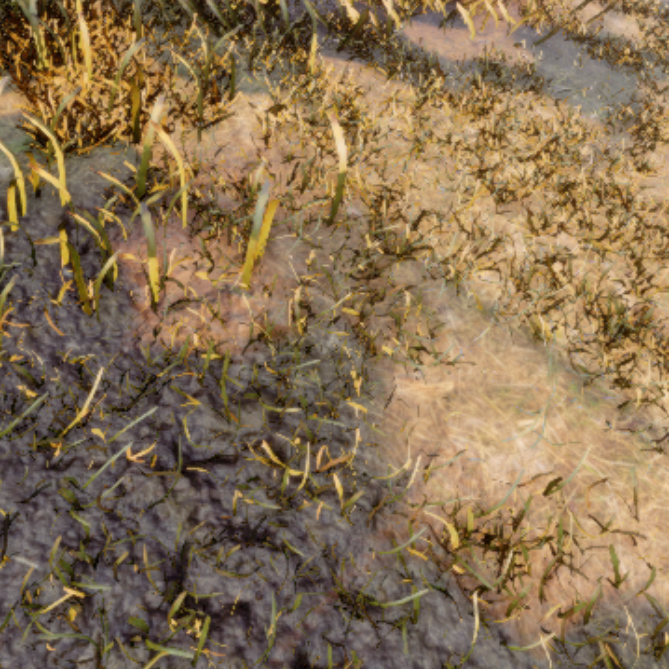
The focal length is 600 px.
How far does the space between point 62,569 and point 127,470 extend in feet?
2.03

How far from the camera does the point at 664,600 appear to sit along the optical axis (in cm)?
405

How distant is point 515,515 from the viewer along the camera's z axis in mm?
4194

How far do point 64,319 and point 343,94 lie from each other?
14.1ft

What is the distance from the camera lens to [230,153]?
6000 mm

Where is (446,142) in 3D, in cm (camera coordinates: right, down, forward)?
(132, -229, 684)

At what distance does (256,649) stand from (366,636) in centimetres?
61

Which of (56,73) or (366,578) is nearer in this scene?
(366,578)

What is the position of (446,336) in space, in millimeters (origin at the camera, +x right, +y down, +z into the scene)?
(935, -9, 5075)

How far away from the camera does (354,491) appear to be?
3.85 metres

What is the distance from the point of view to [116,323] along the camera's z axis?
4414 millimetres

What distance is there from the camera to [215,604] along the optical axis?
3.46 metres

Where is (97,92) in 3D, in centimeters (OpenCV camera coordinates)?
(-257, -263, 614)

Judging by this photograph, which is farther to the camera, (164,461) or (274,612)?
(164,461)

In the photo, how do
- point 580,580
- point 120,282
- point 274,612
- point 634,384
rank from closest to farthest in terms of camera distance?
1. point 274,612
2. point 580,580
3. point 120,282
4. point 634,384

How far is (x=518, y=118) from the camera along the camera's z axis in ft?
25.7

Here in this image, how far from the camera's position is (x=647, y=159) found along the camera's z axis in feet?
25.5

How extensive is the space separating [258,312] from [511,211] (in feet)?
9.82

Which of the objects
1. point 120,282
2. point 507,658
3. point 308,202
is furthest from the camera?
point 308,202

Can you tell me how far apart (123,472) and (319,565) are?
1308mm

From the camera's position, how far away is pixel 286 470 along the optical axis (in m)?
3.76

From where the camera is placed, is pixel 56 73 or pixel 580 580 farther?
pixel 56 73

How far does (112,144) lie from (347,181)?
2.36 metres
